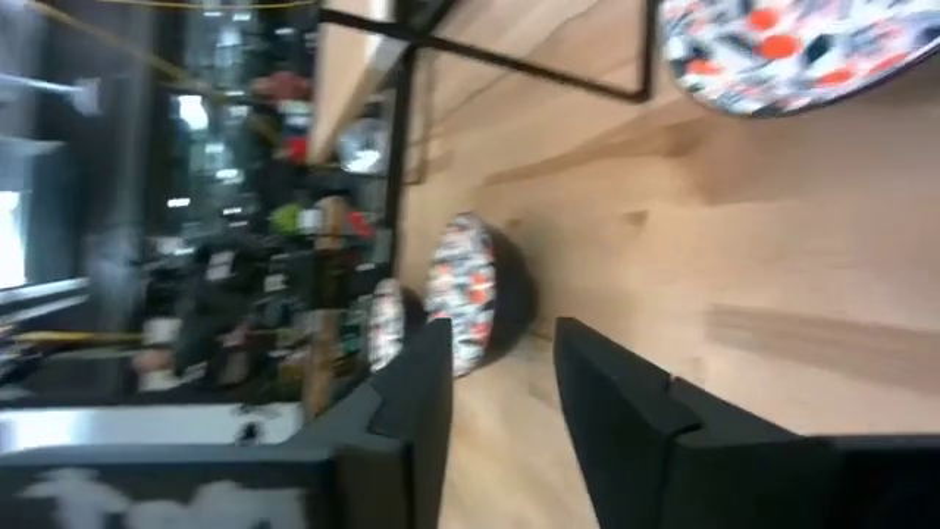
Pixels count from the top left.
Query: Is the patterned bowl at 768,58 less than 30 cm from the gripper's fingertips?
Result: Yes
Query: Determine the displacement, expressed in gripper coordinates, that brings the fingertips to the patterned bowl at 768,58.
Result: 9.9 cm to the right / 6.6 cm up / 9.2 cm forward
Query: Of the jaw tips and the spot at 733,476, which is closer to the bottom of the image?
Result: The spot at 733,476
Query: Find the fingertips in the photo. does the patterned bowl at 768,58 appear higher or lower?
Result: Higher
